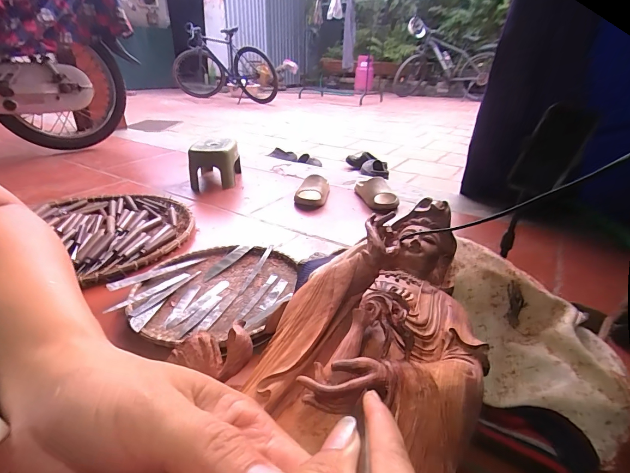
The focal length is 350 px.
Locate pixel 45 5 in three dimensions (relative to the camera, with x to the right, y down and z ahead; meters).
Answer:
(-0.938, -0.803, 1.222)

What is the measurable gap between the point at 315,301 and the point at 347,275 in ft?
0.10

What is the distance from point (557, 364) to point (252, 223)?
825 millimetres

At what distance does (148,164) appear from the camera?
1.60m

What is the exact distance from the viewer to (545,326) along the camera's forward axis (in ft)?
1.31

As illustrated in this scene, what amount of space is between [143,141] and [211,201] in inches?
40.52

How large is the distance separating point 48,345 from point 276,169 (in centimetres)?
137.6

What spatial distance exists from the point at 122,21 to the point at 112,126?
0.47 meters

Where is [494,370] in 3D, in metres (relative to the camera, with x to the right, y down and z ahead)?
(0.186, 0.139, 0.363)

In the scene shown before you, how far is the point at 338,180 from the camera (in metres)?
1.39

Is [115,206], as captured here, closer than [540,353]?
No

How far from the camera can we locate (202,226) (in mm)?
1024

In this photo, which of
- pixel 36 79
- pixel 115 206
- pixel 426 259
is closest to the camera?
pixel 426 259

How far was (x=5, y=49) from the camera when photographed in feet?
3.86

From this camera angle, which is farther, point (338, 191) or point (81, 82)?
point (81, 82)

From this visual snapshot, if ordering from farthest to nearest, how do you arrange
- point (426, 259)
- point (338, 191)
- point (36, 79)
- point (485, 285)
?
1. point (36, 79)
2. point (338, 191)
3. point (485, 285)
4. point (426, 259)

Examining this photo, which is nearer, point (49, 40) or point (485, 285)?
point (485, 285)

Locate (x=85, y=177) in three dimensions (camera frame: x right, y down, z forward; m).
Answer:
(-0.884, -0.228, 1.352)

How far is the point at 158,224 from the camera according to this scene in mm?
977

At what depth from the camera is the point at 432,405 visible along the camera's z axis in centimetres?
19.5

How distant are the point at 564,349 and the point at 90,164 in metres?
1.66

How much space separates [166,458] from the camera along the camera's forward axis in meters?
0.11

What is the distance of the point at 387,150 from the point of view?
224.8 cm
